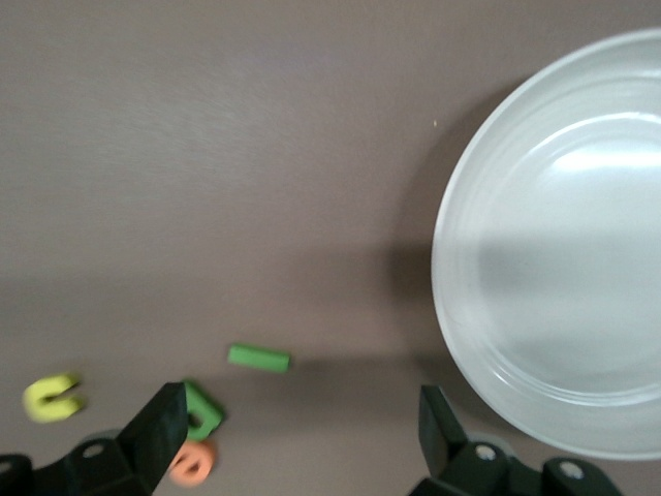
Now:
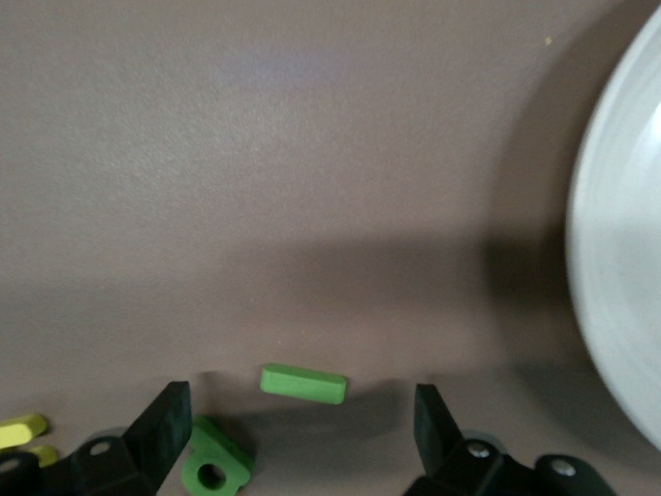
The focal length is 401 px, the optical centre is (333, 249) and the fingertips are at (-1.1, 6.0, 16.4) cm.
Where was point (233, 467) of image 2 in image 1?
[207, 415]
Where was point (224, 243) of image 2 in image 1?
[208, 253]
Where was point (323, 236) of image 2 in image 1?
[278, 250]
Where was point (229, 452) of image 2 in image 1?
[204, 404]
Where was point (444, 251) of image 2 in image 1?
[361, 265]
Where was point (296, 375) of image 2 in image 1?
[254, 351]
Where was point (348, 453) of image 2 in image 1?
[289, 408]
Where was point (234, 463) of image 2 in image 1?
[207, 413]
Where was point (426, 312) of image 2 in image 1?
[347, 309]
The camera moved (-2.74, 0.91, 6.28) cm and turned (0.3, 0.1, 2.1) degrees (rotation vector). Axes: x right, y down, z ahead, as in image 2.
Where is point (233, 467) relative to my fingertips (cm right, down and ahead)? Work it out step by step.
Same point in image 1: (207, 415)
Lens distortion: small
Corrected for the turn = (207, 415) rotated by (-0.3, -0.1, -2.1) degrees = (212, 422)
Parallax in y = 422 − 467 = -45 px
Pixels from centre = 422 − 249 = 173 px
Depth = (focal length × move down − pixels from centre × move ahead) / parallax = (401 × 0.91 − 173 × 6.28) / (-45) = (364.91 − 1086.44) / (-45) = -721.53 / (-45) = 16.0 cm
Right of the camera = (x − centre x) × depth / focal length = (233 − 333) × 16.0 / 401 = -4.0 cm
Down from the camera = (y − centre y) × depth / focal length = (467 − 249) × 16.0 / 401 = 8.7 cm
From the fingertips = (right, down, depth) − fingertips = (-4.0, 8.7, 16.0) − (-1.1, 6.0, 16.4) = (-2.9, 2.7, -0.4) cm
Is that point where the fingertips would close? no
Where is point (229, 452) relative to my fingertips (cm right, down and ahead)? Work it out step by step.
Same point in image 1: (204, 404)
Lens distortion: small
Corrected for the turn = (204, 404) rotated by (-0.3, -0.1, -2.1) degrees = (209, 411)
Parallax in y = 411 − 452 = -41 px
Pixels from centre = 411 − 249 = 162 px
Depth = (focal length × move down − pixels from centre × move ahead) / parallax = (401 × 0.91 − 162 × 6.28) / (-41) = (364.91 − 1017.36) / (-41) = -652.45 / (-41) = 15.9 cm
Right of the camera = (x − centre x) × depth / focal length = (229 − 333) × 15.9 / 401 = -4.1 cm
Down from the camera = (y − centre y) × depth / focal length = (452 − 249) × 15.9 / 401 = 8.0 cm
From the fingertips = (right, down, depth) − fingertips = (-4.1, 8.0, 15.9) − (-1.1, 6.0, 16.4) = (-3.0, 2.0, -0.5) cm
Is that point where the fingertips would close? no
